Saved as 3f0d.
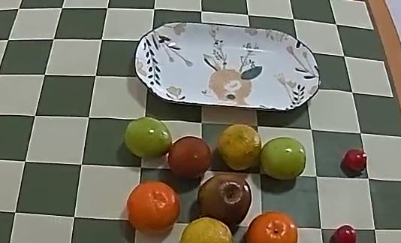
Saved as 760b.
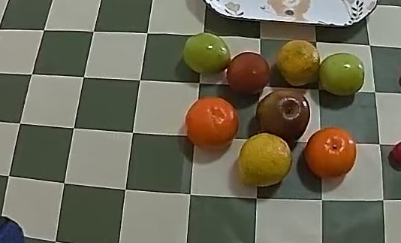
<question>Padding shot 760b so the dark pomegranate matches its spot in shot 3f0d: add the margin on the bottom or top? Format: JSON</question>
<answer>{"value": "top"}</answer>
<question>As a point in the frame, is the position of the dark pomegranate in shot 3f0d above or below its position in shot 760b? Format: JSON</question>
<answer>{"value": "below"}</answer>
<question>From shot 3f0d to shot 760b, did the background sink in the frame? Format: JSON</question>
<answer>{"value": "no"}</answer>
